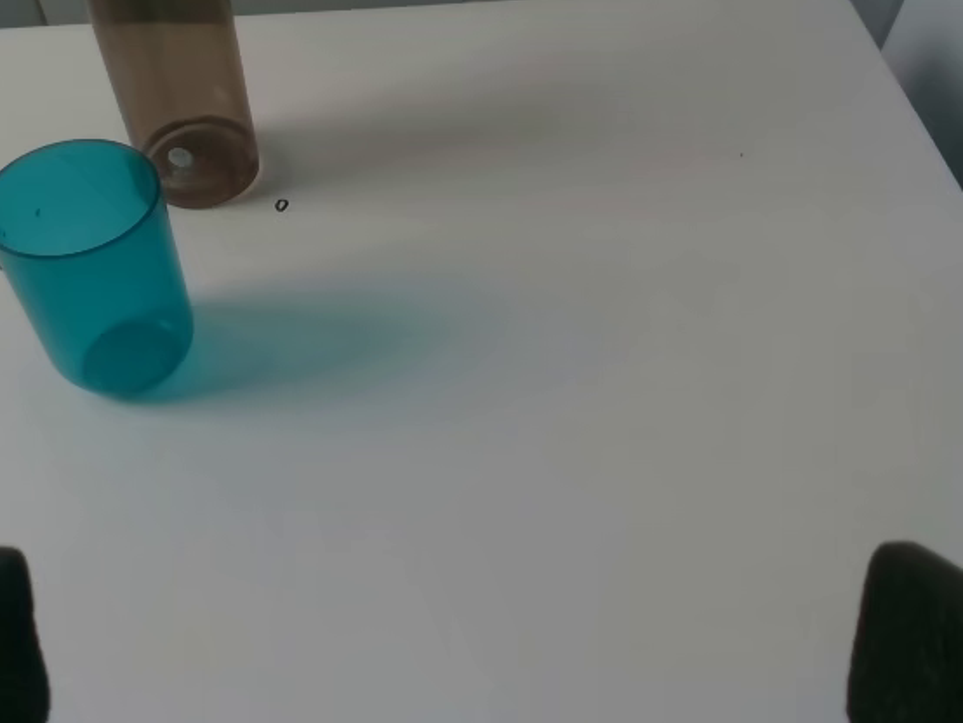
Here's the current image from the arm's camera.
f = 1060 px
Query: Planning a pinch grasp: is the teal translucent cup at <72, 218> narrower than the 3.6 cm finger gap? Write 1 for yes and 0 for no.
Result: 0
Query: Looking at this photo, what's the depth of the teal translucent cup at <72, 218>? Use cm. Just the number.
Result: 42.6
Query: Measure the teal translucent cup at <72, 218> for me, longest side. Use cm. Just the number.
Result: 10.9
